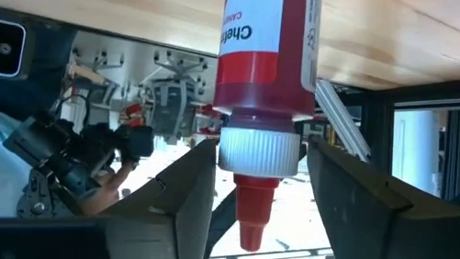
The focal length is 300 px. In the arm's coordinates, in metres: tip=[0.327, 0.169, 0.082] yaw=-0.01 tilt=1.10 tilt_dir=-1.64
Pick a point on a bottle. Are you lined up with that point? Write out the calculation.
Bottle: at (263, 78)
Going straight down, the gripper lands: above the picture
Offset right in the picture ≈ -0.006 m
Offset up in the picture ≈ 0.021 m, after correcting for the viewing angle (in raw pixels, the point is below the landing spot)
Picture right, in the arm's axes = (cos(yaw), sin(yaw)) = (cos(-0.01), sin(-0.01)) = (1.000, -0.010)
Picture up, in the arm's axes = (-sin(yaw), cos(yaw)) = (0.010, 1.000)
Move = offset right · picture right + offset up · picture up = -0.006 · (1.000, -0.010) + 0.021 · (0.010, 1.000) = (-0.006, 0.021) m
Goal = tip + move = (0.327, 0.169) + (-0.006, 0.021) = (0.321, 0.190) m
Length of the move = √((-0.006)² + 0.021²) = 0.022 m
Lined up (within 0.02 m)? 0.022 ≥ 0.02, so no
